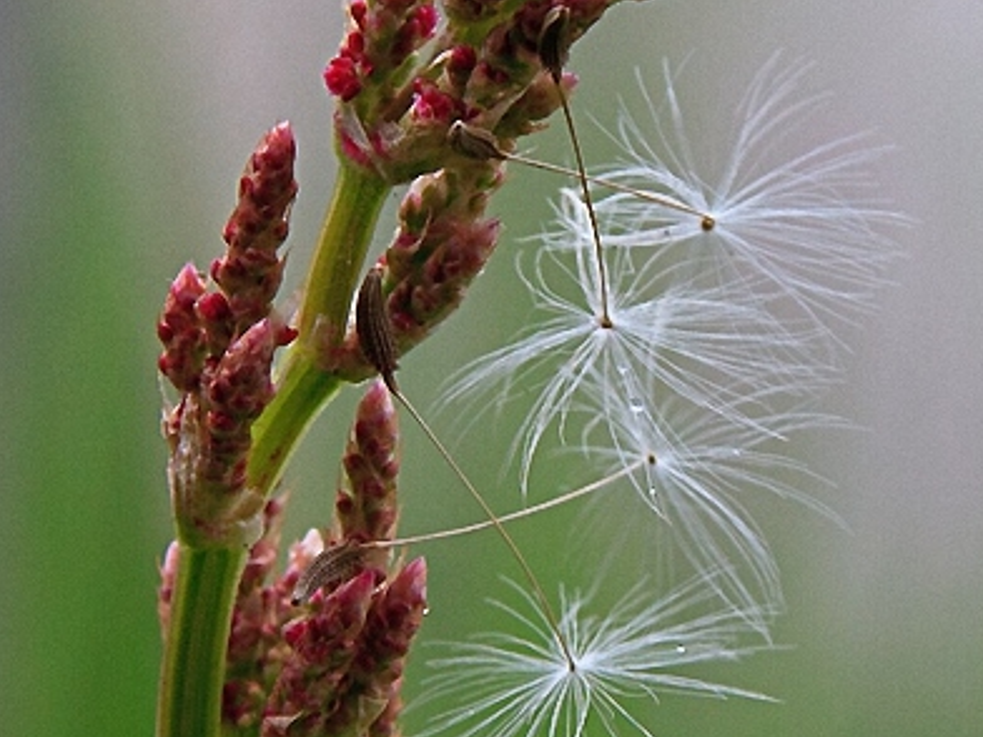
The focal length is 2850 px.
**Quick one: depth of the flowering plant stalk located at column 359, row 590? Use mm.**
80

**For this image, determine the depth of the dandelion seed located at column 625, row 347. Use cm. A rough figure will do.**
11

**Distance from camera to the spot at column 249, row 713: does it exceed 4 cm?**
yes

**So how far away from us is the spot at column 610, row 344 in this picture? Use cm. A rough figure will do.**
11

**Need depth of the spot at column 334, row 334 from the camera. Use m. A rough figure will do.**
0.08

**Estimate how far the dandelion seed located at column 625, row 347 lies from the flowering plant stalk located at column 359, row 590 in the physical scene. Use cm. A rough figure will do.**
3

